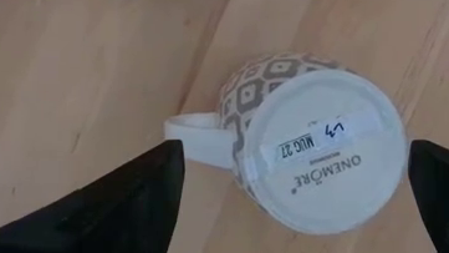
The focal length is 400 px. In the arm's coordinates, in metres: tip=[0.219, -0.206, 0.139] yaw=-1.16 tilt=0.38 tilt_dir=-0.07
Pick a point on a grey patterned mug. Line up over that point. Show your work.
Grey patterned mug: at (319, 148)
Going straight down, the gripper lands at: (271, 139)
Gap right in the image ≈ 0.019 m
Gap up in the image ≈ -0.004 m
Image right, in the arm's axes = (cos(yaw), sin(yaw)) = (cos(-1.16), sin(-1.16)) = (0.399, -0.917)
Image up, in the arm's axes = (-sin(yaw), cos(yaw)) = (0.917, 0.399)
Move = gap right × image right + gap up × image up = 0.019 × (0.399, -0.917) + (-0.004) × (0.917, 0.399) = (0.004, -0.019) m
New position = tip + move = (0.219, -0.206) + (0.004, -0.019) = (0.223, -0.225) m
Distance to move = √(0.004² + (-0.019)²) = 0.019 m
Lined up to begin with (within 0.02 m)? 0.019 < 0.02, so yes
